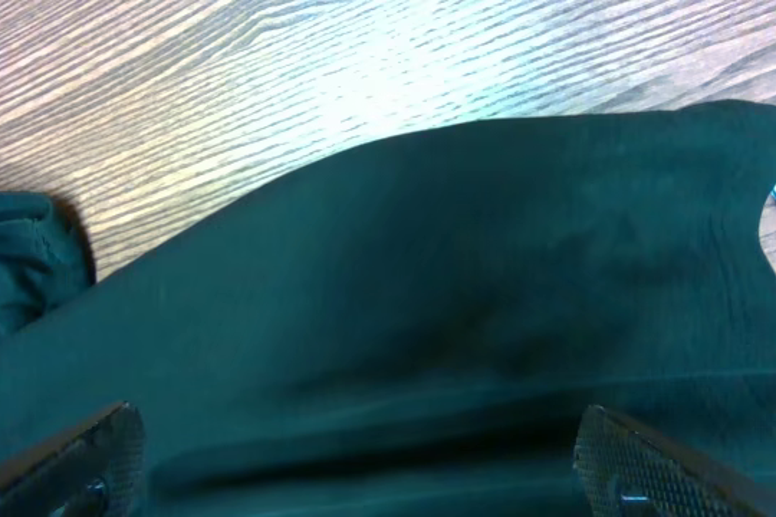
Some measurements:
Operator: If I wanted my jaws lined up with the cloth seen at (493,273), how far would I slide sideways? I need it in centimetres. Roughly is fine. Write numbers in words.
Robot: Right six centimetres.
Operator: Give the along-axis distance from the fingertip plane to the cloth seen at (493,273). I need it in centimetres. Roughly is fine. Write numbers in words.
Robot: Twelve centimetres.
